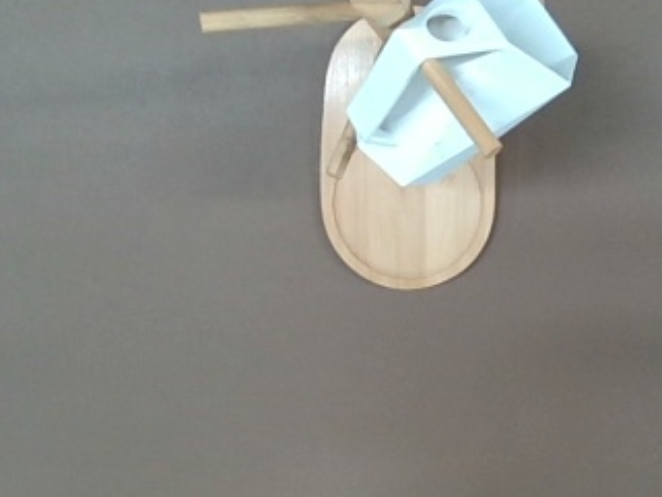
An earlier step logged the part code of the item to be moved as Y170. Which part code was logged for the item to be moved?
Y170
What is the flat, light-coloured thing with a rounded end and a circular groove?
A wooden board or tray
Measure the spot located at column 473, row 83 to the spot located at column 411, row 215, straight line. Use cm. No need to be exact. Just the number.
26
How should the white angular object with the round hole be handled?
Gently, minding the attached wooden rods
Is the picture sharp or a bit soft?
A bit soft and grainy
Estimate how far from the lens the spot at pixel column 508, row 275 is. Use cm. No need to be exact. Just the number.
64
